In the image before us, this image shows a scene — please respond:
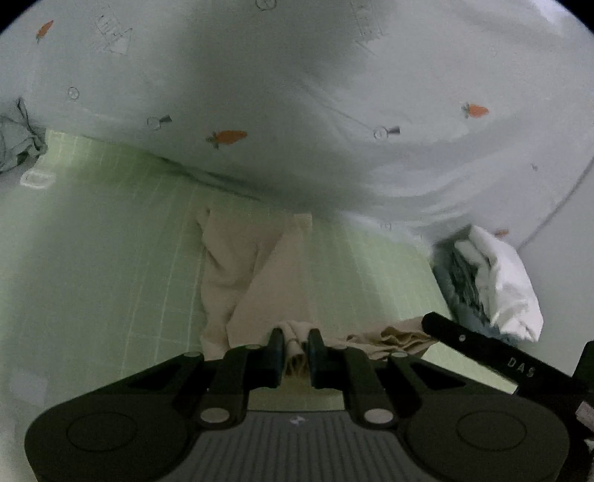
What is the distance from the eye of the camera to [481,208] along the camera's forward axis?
61.8cm

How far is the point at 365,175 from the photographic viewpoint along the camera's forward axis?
1.651 feet

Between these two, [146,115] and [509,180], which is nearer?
[146,115]

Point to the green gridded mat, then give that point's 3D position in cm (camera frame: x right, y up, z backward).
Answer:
(111,241), at (-26.3, 2.0, -31.8)

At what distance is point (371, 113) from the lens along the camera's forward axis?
397 millimetres

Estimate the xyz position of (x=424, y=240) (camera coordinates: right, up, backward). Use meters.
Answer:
(0.337, 0.040, -0.698)

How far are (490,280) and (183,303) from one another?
634mm

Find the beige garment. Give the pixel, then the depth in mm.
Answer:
[256,267], 399 mm

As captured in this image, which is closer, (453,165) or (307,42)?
(307,42)

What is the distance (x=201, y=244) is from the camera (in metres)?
0.388

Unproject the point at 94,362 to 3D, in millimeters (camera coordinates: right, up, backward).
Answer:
(-216, -112, -212)

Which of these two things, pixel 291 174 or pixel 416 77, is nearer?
pixel 416 77

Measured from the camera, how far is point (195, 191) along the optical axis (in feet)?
1.511

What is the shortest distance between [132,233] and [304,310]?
27.3 centimetres

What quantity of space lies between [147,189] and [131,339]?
10.71 inches

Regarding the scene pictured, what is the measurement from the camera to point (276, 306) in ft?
1.194

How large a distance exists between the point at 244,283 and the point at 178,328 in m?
0.114

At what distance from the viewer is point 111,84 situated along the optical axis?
1.005ft

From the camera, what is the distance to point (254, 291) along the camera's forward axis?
0.366m
